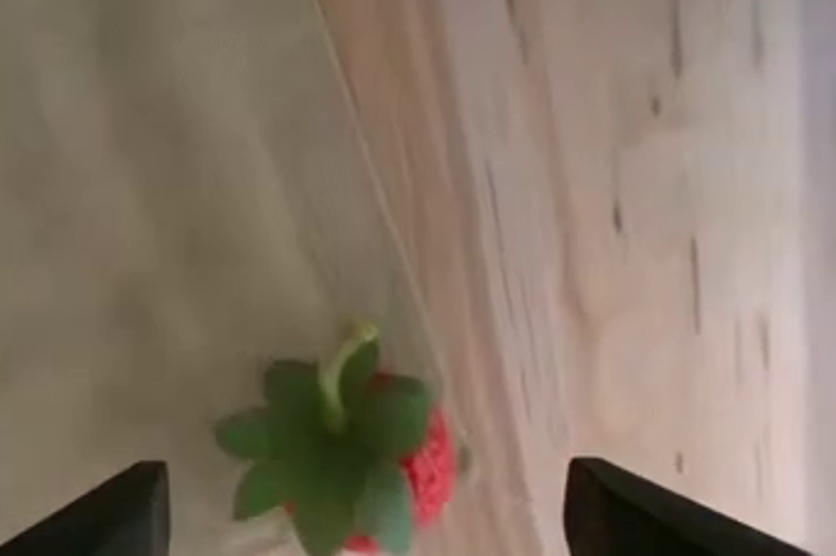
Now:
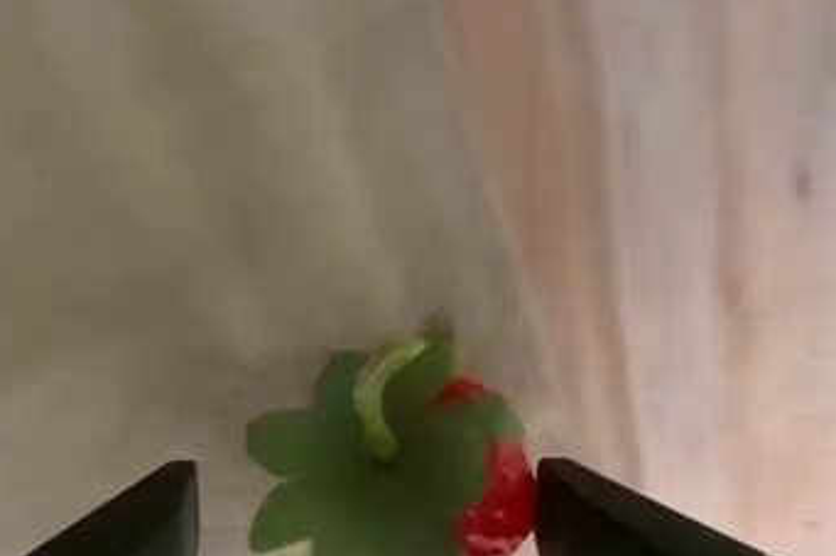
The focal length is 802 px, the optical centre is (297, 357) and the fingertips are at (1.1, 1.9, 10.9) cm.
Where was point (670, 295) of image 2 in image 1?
[530, 307]
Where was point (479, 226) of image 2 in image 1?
[384, 250]
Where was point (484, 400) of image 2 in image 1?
[411, 384]
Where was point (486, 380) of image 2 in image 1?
[403, 374]
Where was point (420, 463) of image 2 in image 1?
[367, 434]
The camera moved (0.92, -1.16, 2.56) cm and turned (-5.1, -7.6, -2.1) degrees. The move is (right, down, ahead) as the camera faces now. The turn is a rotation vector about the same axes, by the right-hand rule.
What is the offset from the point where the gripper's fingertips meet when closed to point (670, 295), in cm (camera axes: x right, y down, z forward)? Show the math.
Match in image 1: (530, 307)
Lens distortion: small
Without the rotation = (530, 307) rotated by (5.1, 7.6, 2.1) degrees = (657, 241)
Shift in y = 241 - 295 = -54 px
Pixels from centre = 241 - 357 = -116 px
Depth = (focal length * move down - pixels from centre * move ahead) / shift = (802 * (-1.16) - (-116) * 2.56) / (-54) = (-930.32 - (-296.96)) / (-54) = -633.36 / (-54) = 11.7 cm
Right of the camera = (x - centre x) * depth / focal length = (670 - 297) * 11.7 / 802 = 5.4 cm
Down from the camera = (y - centre y) * depth / focal length = (295 - 357) * 11.7 / 802 = -0.9 cm
Offset = (right, down, depth) - fingertips = (5.4, -0.9, 11.7) - (1.1, 1.9, 10.9) = (4.3, -2.8, 0.8) cm
If I closed now, would that point be between the fingertips? no
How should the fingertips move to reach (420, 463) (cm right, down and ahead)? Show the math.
Match in image 1: (367, 434)
Lens distortion: small
Without the rotation = (367, 434) rotated by (5.1, 7.6, 2.1) degrees = (474, 368)
Shift in y = 368 - 463 = -95 px
Pixels from centre = 368 - 357 = 11 px
Depth = (focal length * move down - pixels from centre * move ahead) / shift = (802 * (-1.16) - 11 * 2.56) / (-95) = (-930.32 - 28.16) / (-95) = -958.48 / (-95) = 10.1 cm
Right of the camera = (x - centre x) * depth / focal length = (420 - 297) * 10.1 / 802 = 1.5 cm
Down from the camera = (y - centre y) * depth / focal length = (463 - 357) * 10.1 / 802 = 1.3 cm
Offset = (right, down, depth) - fingertips = (1.5, 1.3, 10.1) - (1.1, 1.9, 10.9) = (0.4, -0.6, -0.8) cm
If I closed now, would that point be between the fingertips? yes
